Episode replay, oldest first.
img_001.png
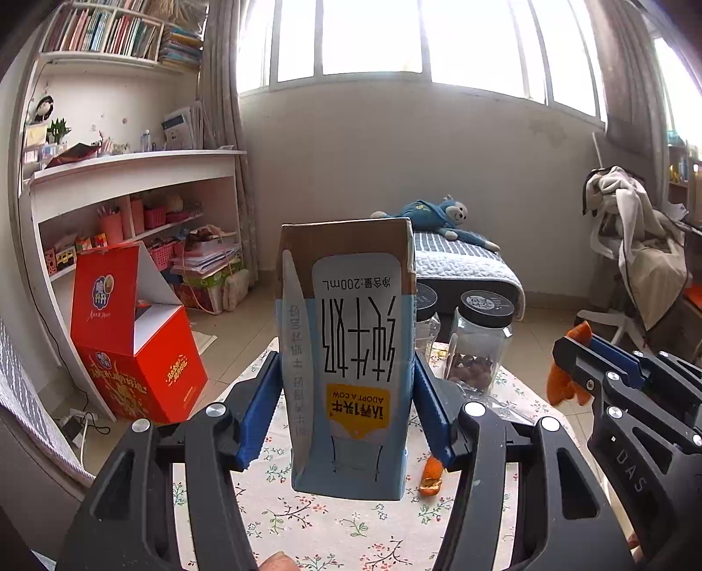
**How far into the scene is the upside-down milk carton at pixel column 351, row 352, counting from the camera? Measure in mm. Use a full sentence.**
The upside-down milk carton at pixel column 351, row 352 is at a depth of 97 mm.

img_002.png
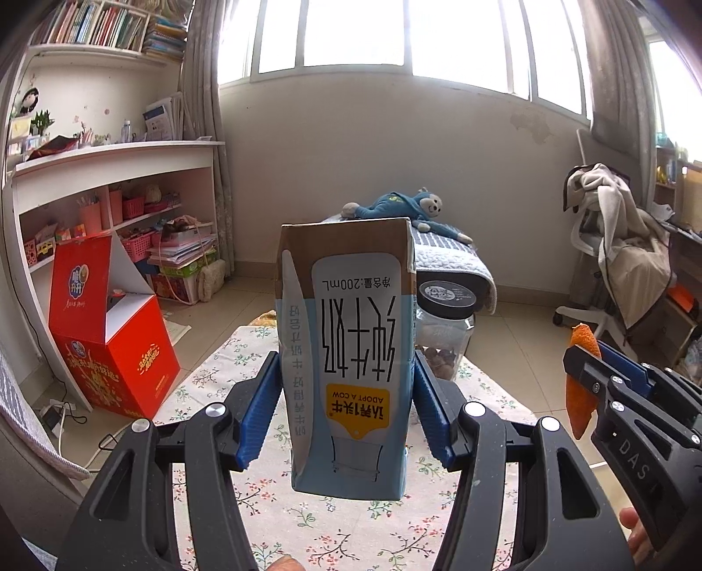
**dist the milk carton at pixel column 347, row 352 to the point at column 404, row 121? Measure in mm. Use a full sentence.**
The estimated distance from the point at column 404, row 121 to the milk carton at pixel column 347, row 352 is 1204 mm.

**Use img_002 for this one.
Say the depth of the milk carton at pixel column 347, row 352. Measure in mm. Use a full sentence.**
The distance between the lens and the milk carton at pixel column 347, row 352 is 98 mm.

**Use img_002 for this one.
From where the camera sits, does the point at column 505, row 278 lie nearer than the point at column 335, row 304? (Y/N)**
N

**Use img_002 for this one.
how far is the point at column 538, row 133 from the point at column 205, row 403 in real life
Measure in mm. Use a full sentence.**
Between the point at column 205, row 403 and the point at column 538, row 133, the distance is 1556 mm.

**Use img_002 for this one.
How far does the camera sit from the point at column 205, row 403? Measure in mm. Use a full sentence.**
The distance from the camera to the point at column 205, row 403 comes out to 361 mm.

